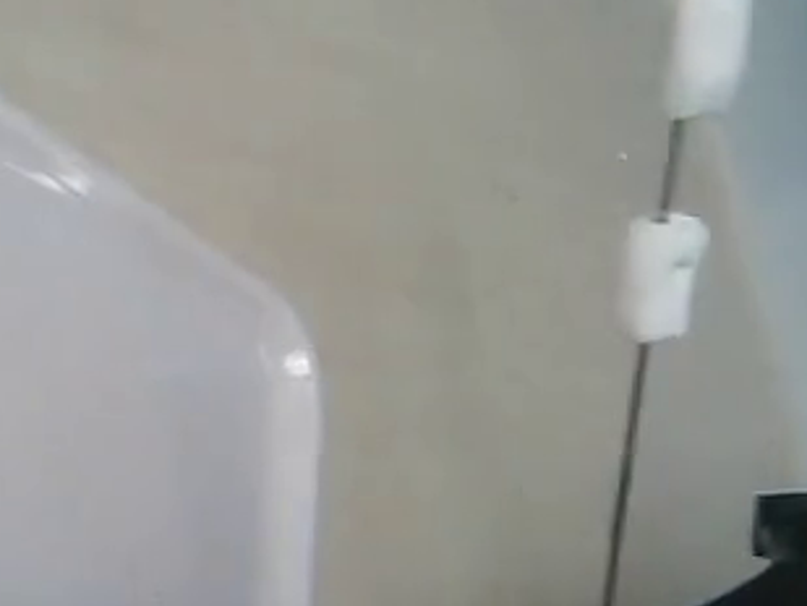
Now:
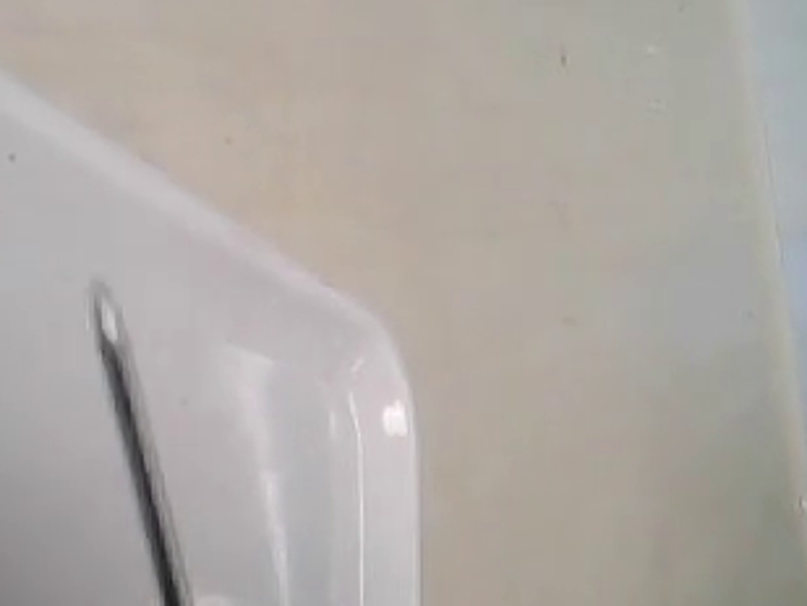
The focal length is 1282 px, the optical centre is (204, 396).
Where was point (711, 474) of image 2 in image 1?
[698, 552]
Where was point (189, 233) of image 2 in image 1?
[123, 210]
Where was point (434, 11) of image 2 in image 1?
[363, 131]
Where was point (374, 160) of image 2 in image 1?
[298, 213]
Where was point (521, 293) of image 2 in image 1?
[450, 340]
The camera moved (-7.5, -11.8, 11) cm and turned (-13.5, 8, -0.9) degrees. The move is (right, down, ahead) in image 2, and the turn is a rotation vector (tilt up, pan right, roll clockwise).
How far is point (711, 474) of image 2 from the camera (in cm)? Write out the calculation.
In image 1: (698, 552)
Lens distortion: small
Without the rotation = (698, 552) rotated by (13.5, -8, 0.9) degrees = (501, 254)
Disparity in y = 254 − 474 = -220 px
Pixels from centre = 254 − 396 = -142 px
Depth = (focal length × move down − pixels from centre × move ahead) / disparity = (1282 × (-11.8) − (-142) × 11) / (-220) = (-15127.6 − (-1562)) / (-220) = -13565.6 / (-220) = 61.7 cm
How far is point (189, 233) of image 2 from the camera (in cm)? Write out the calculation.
In image 1: (123, 210)
Lens distortion: small
Without the rotation = (123, 210) rotated by (13.5, -8, 0.9) degrees = (-66, -126)
Disparity in y = -126 − 233 = -359 px
Pixels from centre = -126 − 396 = -522 px
Depth = (focal length × move down − pixels from centre × move ahead) / disparity = (1282 × (-11.8) − (-522) × 11) / (-359) = (-15127.6 − (-5742)) / (-359) = -9385.6 / (-359) = 26.1 cm
